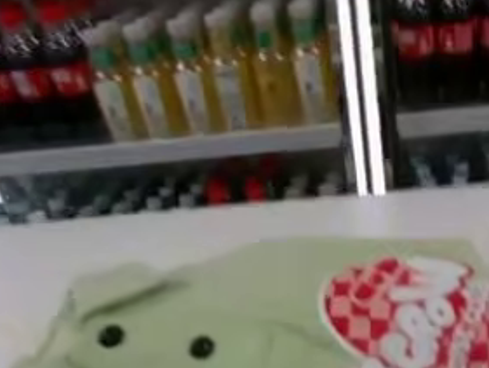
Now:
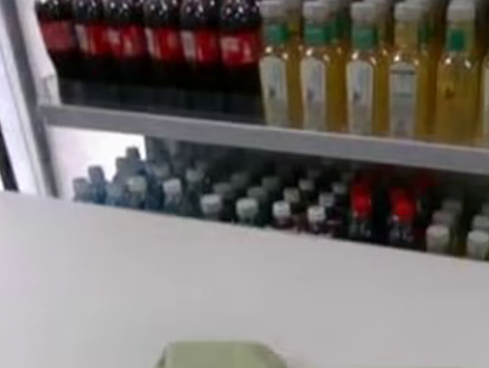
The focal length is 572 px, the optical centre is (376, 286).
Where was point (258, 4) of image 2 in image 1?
[80, 35]
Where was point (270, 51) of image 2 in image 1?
[102, 76]
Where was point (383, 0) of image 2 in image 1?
[193, 14]
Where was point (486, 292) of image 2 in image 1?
[298, 215]
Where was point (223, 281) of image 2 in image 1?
[105, 251]
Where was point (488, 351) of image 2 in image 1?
hidden
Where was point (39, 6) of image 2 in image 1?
out of view
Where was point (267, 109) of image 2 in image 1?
[111, 128]
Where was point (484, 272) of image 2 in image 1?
[297, 204]
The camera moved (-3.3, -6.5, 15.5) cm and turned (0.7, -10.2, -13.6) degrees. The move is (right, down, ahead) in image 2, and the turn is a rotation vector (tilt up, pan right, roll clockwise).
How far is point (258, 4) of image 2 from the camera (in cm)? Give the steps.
In image 1: (80, 35)
Lens distortion: small
Corrected for the turn = (80, 35) rotated by (-0.7, 10.2, 13.6) degrees = (260, 12)
Disparity in y = 12 - 4 = 8 px, too small to triangulate
Depth: about 91.2 cm
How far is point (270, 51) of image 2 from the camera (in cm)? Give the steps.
In image 1: (102, 76)
Lens distortion: small
Corrected for the turn = (102, 76) rotated by (-0.7, 10.2, 13.6) degrees = (270, 52)
Disparity in y = 52 - 51 = 1 px, too small to triangulate
Depth: about 92.1 cm
